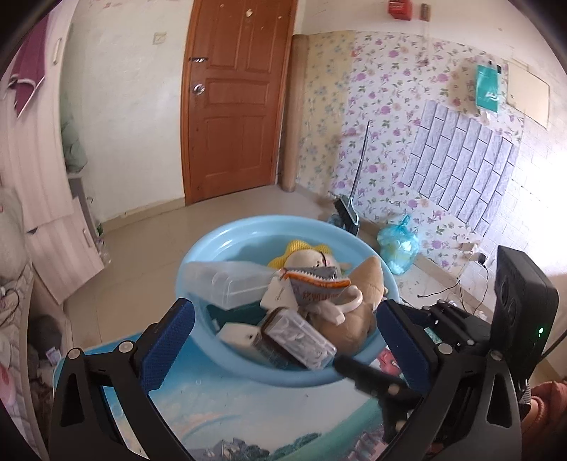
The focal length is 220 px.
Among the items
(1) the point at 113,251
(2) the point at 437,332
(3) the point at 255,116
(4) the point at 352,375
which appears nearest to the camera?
(4) the point at 352,375

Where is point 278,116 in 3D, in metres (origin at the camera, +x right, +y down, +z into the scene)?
(-0.055, -1.044, 1.669)

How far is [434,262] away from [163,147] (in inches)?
77.16

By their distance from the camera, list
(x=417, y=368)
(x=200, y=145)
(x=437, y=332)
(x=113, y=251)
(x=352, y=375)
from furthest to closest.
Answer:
(x=200, y=145), (x=113, y=251), (x=437, y=332), (x=352, y=375), (x=417, y=368)

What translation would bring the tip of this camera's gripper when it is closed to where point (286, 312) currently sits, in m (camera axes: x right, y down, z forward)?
(0.002, 0.019, 0.019)

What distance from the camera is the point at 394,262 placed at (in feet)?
3.813

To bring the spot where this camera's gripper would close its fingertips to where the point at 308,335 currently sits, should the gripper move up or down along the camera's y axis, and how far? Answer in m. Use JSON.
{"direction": "down", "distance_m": 0.035}

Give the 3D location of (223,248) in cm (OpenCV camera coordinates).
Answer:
(-8.6, 1.5, 29.9)

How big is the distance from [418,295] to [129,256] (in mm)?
1711

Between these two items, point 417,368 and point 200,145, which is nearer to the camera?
point 417,368

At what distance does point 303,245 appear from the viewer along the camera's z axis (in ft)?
1.021

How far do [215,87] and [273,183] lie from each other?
42.34 inches

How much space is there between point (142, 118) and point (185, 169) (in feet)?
1.704

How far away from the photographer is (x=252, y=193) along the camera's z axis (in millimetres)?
1853

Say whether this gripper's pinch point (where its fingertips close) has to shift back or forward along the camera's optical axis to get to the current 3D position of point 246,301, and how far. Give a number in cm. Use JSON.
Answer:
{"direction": "forward", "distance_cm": 6.0}

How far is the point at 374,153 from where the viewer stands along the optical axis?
1297 mm

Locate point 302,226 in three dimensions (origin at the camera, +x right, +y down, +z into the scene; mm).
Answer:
(27, -17, 328)

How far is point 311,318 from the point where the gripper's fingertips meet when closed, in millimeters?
69

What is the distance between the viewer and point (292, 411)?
182 mm

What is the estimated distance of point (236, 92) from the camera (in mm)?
1318

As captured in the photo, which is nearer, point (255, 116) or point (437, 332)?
point (437, 332)

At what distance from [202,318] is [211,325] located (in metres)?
0.014

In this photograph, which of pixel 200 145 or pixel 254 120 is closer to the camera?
pixel 200 145

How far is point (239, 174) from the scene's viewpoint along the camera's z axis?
1.758m

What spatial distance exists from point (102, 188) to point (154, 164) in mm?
407

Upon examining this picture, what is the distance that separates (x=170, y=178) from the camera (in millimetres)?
1370

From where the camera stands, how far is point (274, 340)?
0.147m
